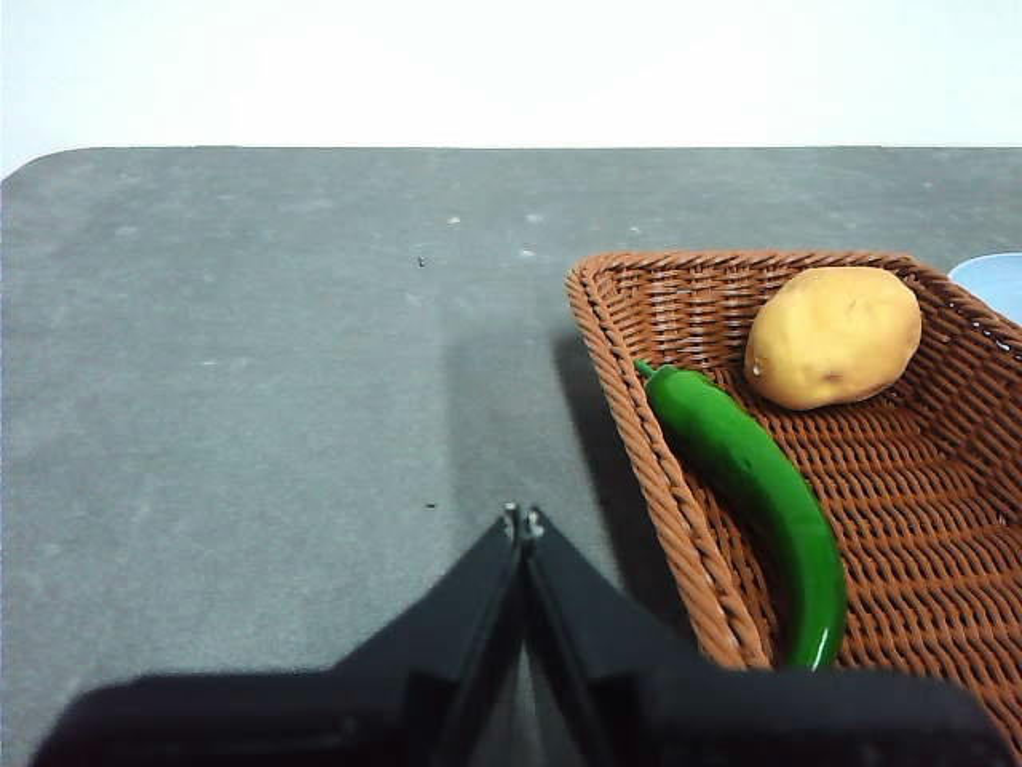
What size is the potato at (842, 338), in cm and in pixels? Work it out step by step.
Real size ≈ 7.7 cm
Endpoints: (749, 338), (919, 338)
Size in the image = 919 − 749 = 170 px
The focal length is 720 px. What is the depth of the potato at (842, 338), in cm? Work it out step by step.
Distance = focal length × real size ÷ size in the image = 720 × 7.7 ÷ 170 = 32.6 cm
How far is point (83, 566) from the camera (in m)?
0.261
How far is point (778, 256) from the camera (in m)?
0.376
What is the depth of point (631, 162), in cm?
70.1
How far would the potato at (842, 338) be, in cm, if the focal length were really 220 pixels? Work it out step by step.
Distance = focal length × real size ÷ size in the image = 220 × 7.7 ÷ 170 = 10.0 cm
